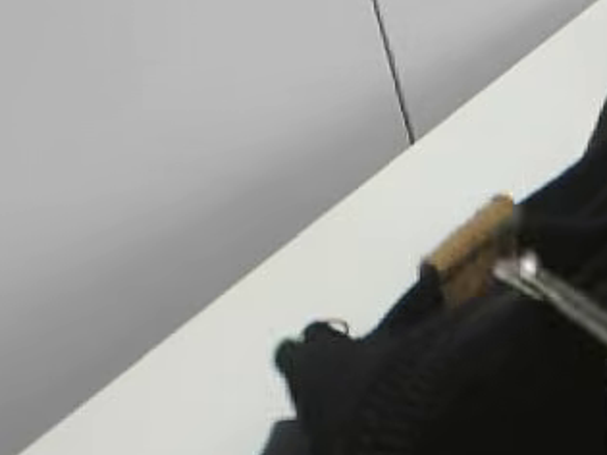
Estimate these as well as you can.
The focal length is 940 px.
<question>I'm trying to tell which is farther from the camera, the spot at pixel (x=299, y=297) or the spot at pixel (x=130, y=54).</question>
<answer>The spot at pixel (x=130, y=54)</answer>
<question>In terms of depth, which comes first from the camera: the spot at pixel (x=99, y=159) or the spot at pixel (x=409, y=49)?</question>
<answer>The spot at pixel (x=99, y=159)</answer>
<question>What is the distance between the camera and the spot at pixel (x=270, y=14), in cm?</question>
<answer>Around 56.8 centimetres</answer>
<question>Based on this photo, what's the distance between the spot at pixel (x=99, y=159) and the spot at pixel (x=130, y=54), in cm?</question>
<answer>Around 6.1 centimetres</answer>
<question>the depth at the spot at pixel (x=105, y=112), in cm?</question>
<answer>Around 53.3 centimetres</answer>
